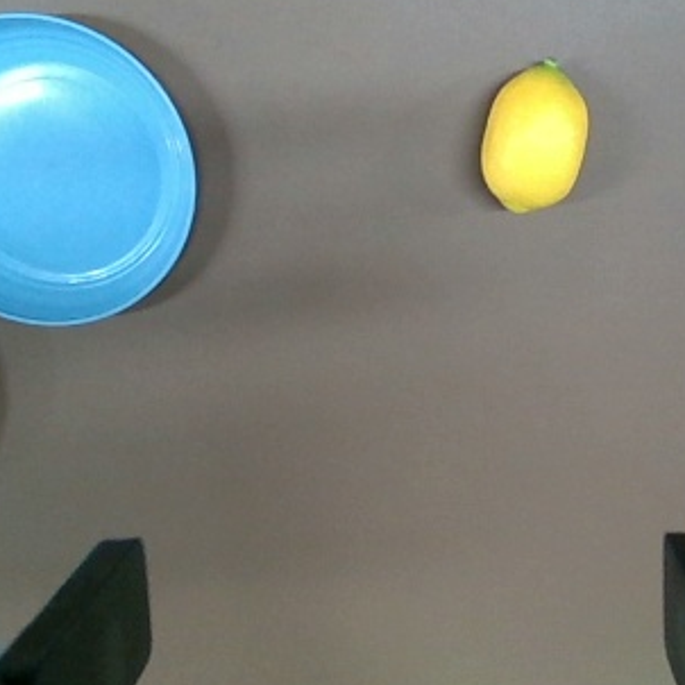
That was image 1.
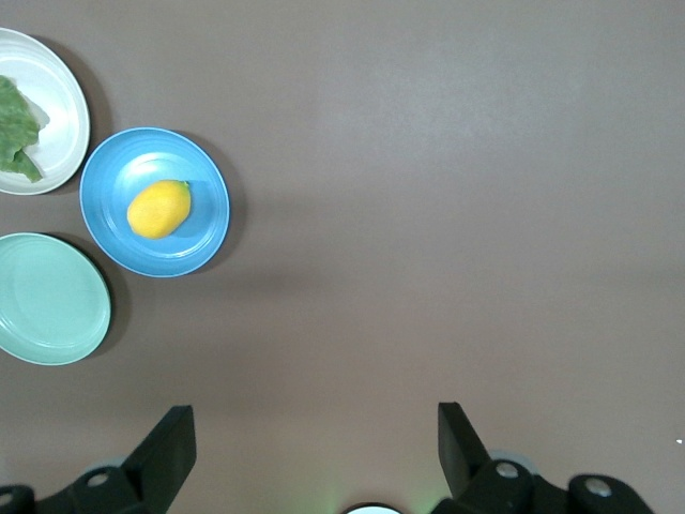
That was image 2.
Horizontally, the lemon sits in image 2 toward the left.
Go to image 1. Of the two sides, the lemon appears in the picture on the right.
